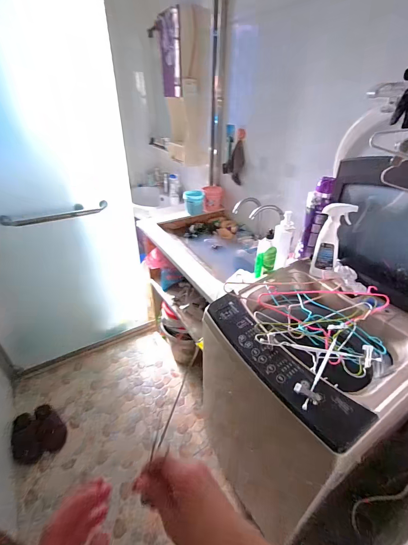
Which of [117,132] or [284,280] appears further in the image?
[117,132]

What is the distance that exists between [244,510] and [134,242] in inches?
62.04

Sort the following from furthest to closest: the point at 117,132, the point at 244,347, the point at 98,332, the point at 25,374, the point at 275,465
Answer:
the point at 98,332
the point at 25,374
the point at 117,132
the point at 275,465
the point at 244,347

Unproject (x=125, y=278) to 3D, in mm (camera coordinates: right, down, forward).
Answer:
(-588, 41, 1956)

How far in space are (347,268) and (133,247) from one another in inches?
53.65

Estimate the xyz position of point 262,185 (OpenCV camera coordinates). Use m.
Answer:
(0.342, -0.503, 1.530)

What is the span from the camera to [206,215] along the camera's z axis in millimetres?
1715

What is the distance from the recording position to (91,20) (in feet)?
3.555

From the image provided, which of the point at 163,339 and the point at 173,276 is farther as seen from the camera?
the point at 163,339

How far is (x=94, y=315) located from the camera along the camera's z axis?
2.004 m

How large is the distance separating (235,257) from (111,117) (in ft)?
3.154

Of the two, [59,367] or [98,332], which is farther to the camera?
[98,332]

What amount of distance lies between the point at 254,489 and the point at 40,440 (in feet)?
3.756

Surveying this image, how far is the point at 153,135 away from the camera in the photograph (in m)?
2.290

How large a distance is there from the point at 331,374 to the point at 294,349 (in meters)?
0.192

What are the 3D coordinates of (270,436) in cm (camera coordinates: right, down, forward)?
(32.0, 79.3, 127.0)

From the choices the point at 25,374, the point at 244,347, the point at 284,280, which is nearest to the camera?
the point at 244,347

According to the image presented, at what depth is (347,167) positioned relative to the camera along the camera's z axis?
89.5cm

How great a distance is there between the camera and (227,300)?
0.895 meters

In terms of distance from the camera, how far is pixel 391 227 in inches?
36.27

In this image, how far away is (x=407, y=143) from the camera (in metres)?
0.624

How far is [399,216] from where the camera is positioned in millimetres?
886

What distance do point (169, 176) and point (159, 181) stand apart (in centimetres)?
19.9
